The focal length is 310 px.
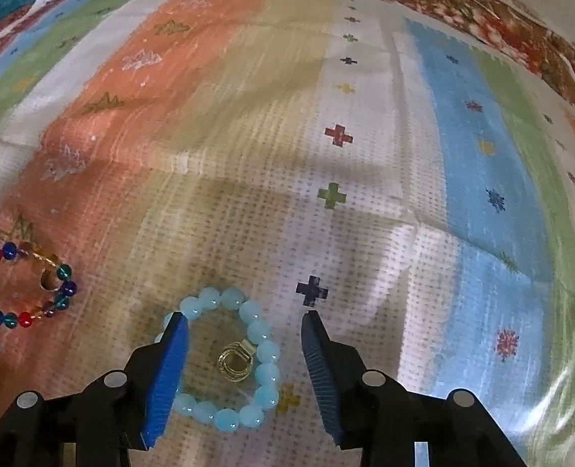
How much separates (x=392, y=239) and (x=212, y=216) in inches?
4.03

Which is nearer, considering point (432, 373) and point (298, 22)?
point (432, 373)

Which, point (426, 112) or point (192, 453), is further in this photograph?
point (426, 112)

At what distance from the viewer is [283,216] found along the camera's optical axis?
0.17m

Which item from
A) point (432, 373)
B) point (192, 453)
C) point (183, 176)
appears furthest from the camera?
point (183, 176)

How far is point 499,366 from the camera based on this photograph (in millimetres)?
149

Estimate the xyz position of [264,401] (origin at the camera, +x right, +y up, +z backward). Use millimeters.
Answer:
(-9, -77, -128)

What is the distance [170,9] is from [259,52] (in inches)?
6.19

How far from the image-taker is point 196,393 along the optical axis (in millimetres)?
128

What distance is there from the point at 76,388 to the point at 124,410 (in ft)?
0.31

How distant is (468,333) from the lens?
15.4 centimetres

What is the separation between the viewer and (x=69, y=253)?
15.0 cm

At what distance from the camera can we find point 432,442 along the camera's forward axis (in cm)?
6.4

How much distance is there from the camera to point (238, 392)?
13.0 centimetres

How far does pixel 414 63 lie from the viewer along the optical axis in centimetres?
28.3

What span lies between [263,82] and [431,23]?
0.37 m

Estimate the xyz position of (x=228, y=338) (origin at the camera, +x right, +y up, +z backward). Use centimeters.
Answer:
(-2.8, -5.1, -14.2)

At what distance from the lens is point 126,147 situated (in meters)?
0.19

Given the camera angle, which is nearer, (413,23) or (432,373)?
(432,373)

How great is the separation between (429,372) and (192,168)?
0.18m

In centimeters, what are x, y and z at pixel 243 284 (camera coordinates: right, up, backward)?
(-2.2, -2.6, -15.5)

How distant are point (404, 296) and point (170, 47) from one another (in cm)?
28.9

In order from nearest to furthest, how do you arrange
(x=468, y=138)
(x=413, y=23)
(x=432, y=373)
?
(x=432, y=373)
(x=468, y=138)
(x=413, y=23)
